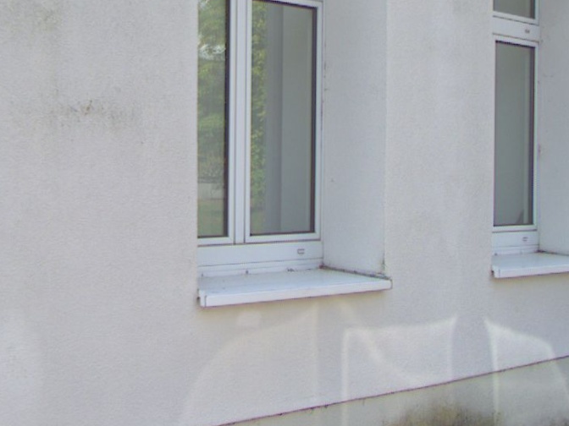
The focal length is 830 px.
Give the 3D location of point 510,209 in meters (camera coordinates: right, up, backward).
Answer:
(1.20, 0.02, -4.80)

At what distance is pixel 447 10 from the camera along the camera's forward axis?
4653 millimetres

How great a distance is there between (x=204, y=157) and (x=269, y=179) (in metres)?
0.34

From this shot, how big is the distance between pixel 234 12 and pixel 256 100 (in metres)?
0.36

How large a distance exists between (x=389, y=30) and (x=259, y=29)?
1850mm

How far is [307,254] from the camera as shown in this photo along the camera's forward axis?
371 cm

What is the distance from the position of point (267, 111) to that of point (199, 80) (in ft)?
1.24

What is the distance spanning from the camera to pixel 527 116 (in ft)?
16.0

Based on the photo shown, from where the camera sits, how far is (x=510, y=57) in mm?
4742

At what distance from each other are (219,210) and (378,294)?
101 cm

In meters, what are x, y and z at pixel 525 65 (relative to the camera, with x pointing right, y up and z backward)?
(1.30, 0.79, -4.86)

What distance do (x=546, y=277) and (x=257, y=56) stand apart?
246cm

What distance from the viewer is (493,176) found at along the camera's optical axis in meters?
4.68

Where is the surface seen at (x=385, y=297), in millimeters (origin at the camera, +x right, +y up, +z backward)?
(457, -381, -4071)

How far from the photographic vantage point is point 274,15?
3521 mm

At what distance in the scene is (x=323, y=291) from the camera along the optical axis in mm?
3787

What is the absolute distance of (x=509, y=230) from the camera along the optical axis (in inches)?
190

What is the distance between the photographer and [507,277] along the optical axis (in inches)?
191
